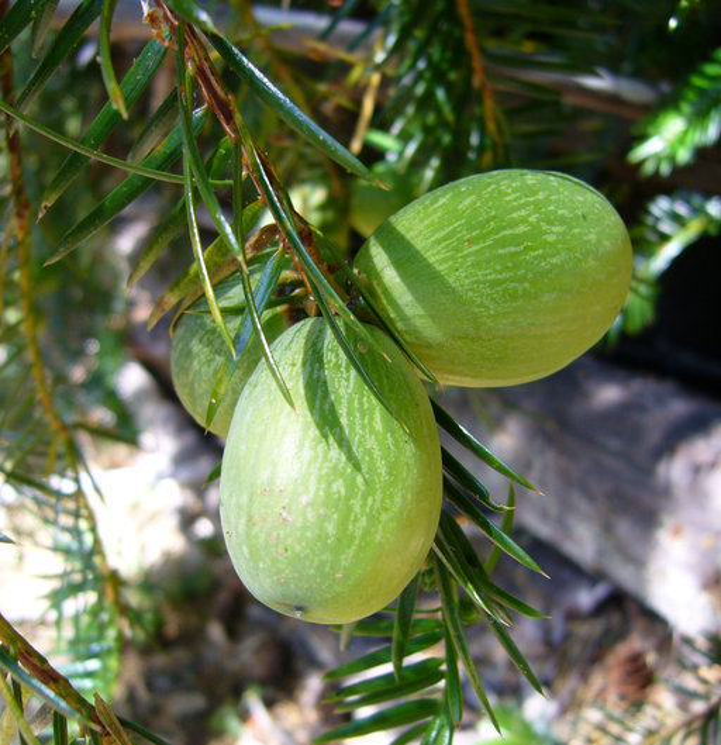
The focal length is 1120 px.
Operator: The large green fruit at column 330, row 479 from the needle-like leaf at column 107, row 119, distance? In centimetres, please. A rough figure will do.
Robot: 5 cm.
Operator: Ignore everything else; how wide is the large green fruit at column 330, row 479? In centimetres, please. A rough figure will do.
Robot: 2 cm.
